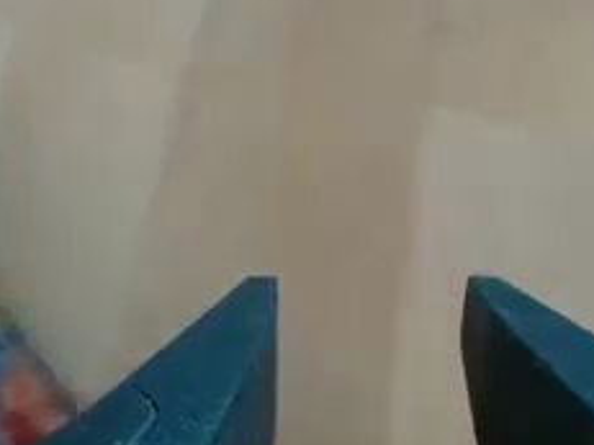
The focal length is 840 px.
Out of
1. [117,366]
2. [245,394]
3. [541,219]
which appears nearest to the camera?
[245,394]

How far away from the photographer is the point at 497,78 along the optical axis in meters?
0.180

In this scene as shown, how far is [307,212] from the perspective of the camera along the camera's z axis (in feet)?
0.528

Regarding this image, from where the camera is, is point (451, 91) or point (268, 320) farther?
point (451, 91)

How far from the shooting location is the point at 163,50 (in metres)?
0.167

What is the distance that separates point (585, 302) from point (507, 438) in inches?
3.31

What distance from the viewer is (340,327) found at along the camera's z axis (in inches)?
6.08

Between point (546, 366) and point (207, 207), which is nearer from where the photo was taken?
point (546, 366)

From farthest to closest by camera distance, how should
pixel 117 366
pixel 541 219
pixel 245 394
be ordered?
1. pixel 541 219
2. pixel 117 366
3. pixel 245 394

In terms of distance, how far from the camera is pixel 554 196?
0.567 feet

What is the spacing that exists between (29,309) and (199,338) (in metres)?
0.069

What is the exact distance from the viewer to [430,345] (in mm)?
157

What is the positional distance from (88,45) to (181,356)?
10.0cm

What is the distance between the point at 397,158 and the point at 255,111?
0.030 meters

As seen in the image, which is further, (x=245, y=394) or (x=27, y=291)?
(x=27, y=291)

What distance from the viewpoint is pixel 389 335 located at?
15.6 cm

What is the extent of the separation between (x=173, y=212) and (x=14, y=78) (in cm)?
4.1

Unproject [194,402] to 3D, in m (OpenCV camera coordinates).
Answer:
(-0.009, 0.015, 0.071)

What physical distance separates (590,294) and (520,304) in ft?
0.252

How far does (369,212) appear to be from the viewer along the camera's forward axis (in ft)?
0.536

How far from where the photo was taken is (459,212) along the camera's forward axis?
167 mm

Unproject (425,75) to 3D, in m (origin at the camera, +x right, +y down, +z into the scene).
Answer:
(0.027, -0.032, 0.177)

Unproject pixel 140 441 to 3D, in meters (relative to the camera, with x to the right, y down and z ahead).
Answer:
(-0.012, 0.017, 0.065)
